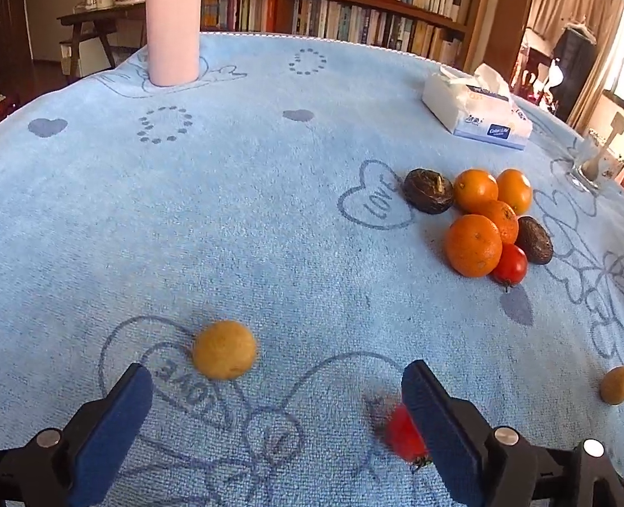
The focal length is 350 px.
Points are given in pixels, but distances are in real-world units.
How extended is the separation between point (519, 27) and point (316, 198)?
1.42m

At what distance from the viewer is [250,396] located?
0.458ft

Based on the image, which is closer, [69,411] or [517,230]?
[69,411]

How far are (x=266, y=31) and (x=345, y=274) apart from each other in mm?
1638

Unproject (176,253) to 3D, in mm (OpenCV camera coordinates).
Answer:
(-75, -1, 183)

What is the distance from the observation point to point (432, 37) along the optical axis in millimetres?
1065

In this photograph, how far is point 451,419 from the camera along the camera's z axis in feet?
0.26

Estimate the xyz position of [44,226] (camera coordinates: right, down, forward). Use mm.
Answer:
(-155, -18, 157)

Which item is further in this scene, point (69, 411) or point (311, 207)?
point (311, 207)

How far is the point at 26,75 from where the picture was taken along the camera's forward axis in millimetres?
2577

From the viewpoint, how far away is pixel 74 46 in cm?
193.9

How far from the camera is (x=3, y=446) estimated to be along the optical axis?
8.4cm

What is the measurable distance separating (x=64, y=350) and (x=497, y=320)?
0.787 ft

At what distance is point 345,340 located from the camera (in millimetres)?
166

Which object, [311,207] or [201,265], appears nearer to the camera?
[201,265]

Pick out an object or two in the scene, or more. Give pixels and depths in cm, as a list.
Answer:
- pink tumbler (173, 23): 30.0 cm
- blurred red tomato (404, 433): 12.2 cm
- tan round fruit (224, 350): 13.2 cm

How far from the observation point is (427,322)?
0.18 meters
